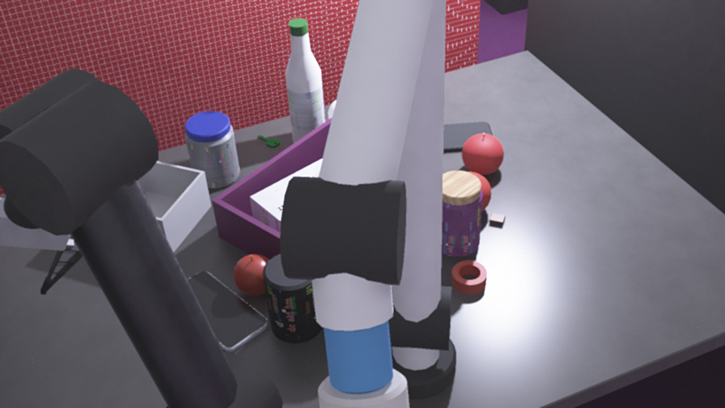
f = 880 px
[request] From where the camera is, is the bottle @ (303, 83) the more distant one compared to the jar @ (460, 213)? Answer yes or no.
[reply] yes
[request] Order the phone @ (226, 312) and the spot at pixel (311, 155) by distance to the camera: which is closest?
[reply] phone @ (226, 312)
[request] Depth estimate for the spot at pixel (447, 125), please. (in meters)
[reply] 1.58
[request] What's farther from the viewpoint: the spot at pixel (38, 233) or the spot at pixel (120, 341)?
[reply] spot at pixel (120, 341)
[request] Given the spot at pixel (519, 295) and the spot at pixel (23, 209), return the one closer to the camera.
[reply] spot at pixel (23, 209)
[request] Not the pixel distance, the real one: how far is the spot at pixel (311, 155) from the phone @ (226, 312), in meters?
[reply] 0.35
